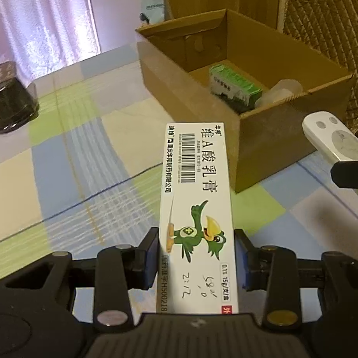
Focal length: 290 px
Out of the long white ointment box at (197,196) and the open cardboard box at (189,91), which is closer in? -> The long white ointment box is the nearer one.
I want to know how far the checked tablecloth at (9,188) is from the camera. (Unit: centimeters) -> About 42.8 cm from the camera.
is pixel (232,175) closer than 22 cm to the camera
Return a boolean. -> false
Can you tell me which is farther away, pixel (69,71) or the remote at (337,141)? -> Probably pixel (69,71).
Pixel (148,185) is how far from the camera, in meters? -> I'd say 0.412 m.
